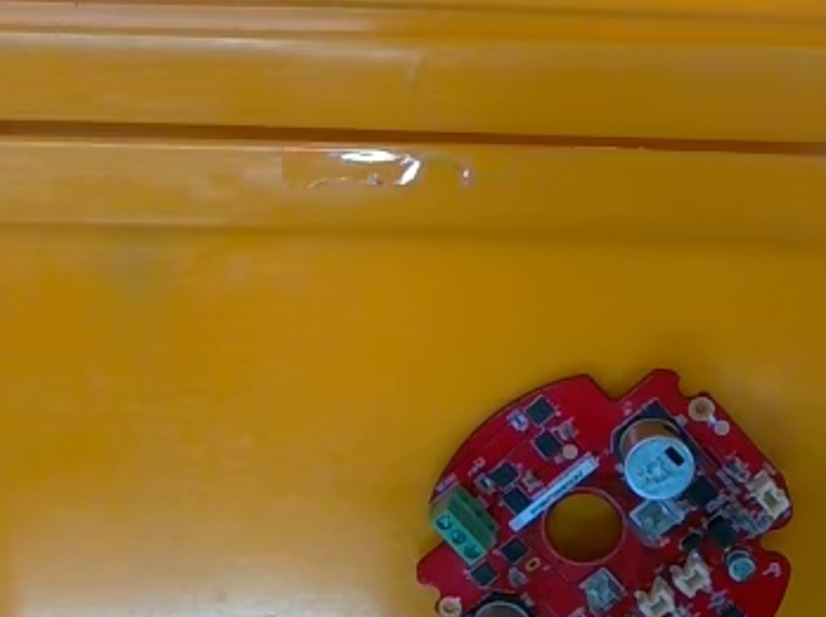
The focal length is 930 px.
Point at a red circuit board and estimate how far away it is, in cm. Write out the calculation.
Location: (668, 603)
Opposite edges: (532, 616), (735, 424)
Size in the image = sqrt((735 - 532)^2 + (616 - 424)^2) = 279 px
True size: about 7.2 cm
Depth = focal length * true size / size in the image = 930 * 7.2 / 279 = 24.0 cm
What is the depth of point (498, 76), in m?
0.149
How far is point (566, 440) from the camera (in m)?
0.234
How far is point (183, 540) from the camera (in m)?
0.252
